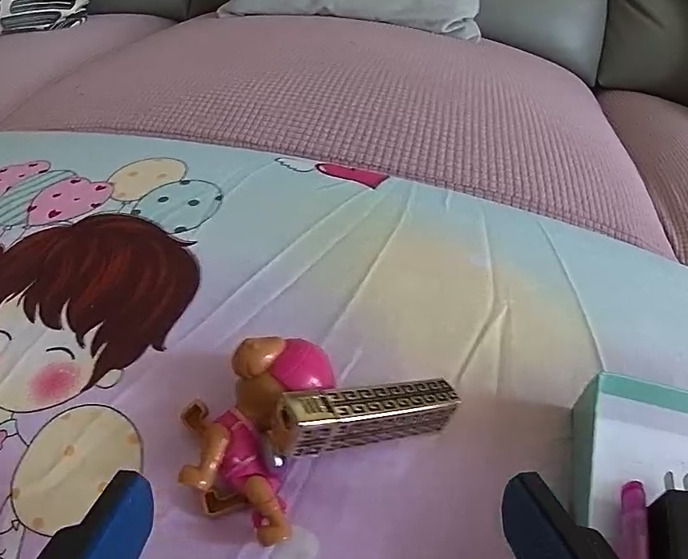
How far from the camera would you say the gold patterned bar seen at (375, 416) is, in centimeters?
About 17.3 cm

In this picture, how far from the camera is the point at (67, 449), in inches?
About 7.2 in

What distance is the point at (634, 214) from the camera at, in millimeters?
About 395 mm

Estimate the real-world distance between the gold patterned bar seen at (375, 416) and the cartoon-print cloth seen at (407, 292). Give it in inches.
About 4.0 in

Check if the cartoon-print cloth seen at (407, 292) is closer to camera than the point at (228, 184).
Yes

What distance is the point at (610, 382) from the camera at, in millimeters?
About 194 mm

